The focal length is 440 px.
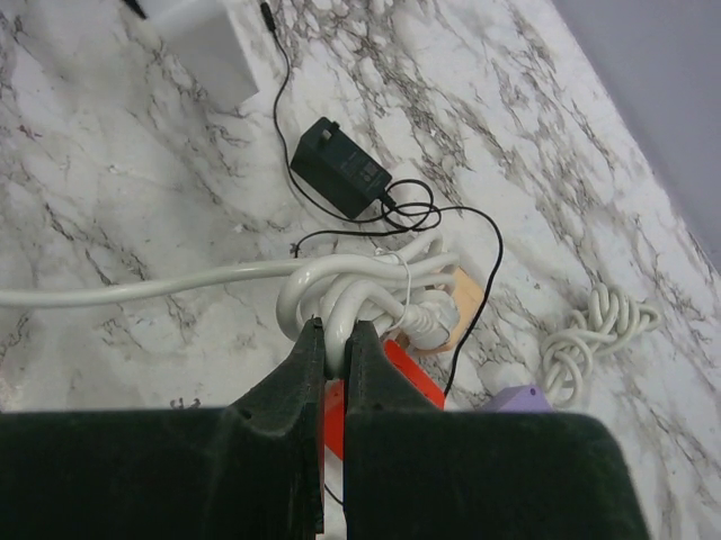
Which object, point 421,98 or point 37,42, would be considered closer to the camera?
point 37,42

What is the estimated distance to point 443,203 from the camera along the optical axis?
1.390ft

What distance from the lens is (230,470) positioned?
0.148 feet

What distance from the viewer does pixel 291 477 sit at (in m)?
0.06

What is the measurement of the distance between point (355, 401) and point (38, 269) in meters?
0.29

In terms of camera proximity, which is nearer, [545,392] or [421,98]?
[545,392]

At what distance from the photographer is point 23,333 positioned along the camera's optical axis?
10.57 inches

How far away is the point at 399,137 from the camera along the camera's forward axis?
1.397 feet

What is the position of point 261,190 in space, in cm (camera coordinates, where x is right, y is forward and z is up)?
(-8.2, 35.6, 6.6)

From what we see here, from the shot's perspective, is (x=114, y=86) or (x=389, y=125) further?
(x=389, y=125)

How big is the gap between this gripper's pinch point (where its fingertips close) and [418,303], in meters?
0.06

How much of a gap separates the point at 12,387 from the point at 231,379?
126 millimetres

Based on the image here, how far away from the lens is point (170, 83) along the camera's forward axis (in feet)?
1.15

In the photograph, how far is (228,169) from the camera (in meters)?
0.35

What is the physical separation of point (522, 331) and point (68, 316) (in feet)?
1.20

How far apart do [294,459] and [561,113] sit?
1.891ft

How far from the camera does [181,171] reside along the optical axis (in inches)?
13.20

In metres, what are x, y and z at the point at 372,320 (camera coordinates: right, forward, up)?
(0.003, 0.171, -0.018)

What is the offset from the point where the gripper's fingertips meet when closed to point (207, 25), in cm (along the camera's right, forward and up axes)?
(-6.3, 4.4, 12.9)

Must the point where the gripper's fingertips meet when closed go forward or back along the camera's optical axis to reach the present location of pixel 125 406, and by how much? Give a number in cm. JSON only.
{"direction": "forward", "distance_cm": 12.9}

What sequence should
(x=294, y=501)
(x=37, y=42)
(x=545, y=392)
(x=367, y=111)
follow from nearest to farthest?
(x=294, y=501) < (x=37, y=42) < (x=545, y=392) < (x=367, y=111)

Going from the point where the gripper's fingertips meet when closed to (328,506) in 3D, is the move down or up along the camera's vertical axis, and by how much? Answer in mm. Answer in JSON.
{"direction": "down", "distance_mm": 144}

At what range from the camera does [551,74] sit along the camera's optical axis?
1.803 ft

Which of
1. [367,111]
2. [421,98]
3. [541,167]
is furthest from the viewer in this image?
[541,167]

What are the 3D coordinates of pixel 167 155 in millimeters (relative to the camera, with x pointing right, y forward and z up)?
(-150, 334, 89)

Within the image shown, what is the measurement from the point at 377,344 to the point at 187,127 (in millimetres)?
303

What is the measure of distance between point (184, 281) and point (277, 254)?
13.7cm
